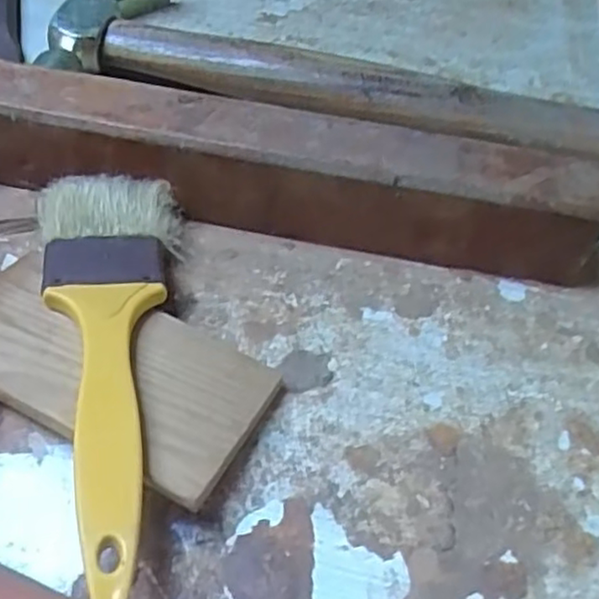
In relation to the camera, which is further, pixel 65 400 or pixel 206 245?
pixel 206 245

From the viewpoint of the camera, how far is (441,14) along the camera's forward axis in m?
0.440

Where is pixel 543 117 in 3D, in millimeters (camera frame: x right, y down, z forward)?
(121, -90, 338)

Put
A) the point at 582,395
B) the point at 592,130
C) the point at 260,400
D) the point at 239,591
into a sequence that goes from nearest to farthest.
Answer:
1. the point at 239,591
2. the point at 260,400
3. the point at 582,395
4. the point at 592,130

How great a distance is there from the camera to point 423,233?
0.291 m

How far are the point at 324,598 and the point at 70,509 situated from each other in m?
0.088

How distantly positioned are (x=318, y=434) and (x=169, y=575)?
70 millimetres

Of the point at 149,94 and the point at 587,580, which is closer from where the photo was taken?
the point at 587,580

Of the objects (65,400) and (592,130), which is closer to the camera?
(65,400)

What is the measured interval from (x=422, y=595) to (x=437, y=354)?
0.303 feet

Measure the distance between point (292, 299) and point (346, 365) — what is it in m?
0.037

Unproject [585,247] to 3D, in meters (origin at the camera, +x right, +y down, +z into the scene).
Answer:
(0.118, -0.022, 0.287)

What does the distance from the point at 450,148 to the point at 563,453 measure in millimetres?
126

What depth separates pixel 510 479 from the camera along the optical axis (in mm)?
249

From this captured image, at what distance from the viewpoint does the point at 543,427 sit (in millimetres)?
263

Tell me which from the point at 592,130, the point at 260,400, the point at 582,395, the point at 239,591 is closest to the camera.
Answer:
the point at 239,591

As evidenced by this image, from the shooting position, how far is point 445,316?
0.949 ft

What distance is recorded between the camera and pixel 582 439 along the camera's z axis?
10.30 inches

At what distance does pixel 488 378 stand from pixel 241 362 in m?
0.099

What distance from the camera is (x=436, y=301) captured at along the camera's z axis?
29.4 centimetres

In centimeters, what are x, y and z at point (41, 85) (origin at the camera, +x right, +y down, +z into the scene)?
(-11.0, -9.1, 27.8)

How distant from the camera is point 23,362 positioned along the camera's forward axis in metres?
0.233

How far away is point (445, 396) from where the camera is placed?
0.266 m
